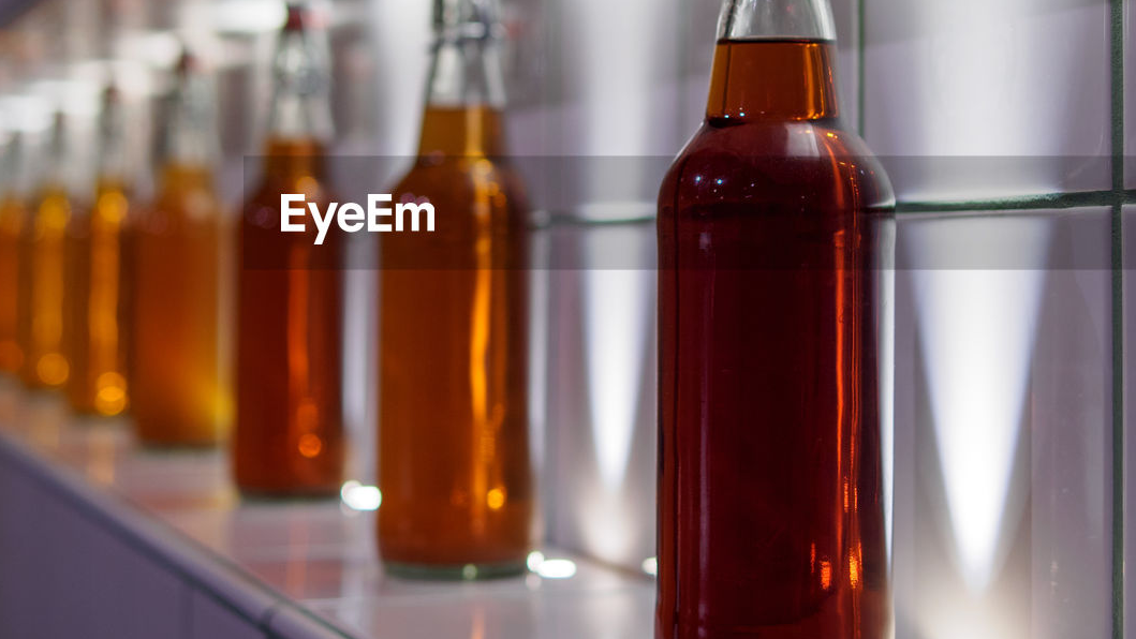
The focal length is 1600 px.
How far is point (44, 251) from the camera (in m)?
1.56
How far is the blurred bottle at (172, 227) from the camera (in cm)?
112.5
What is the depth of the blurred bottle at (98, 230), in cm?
134.1
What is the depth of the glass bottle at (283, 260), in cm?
89.9
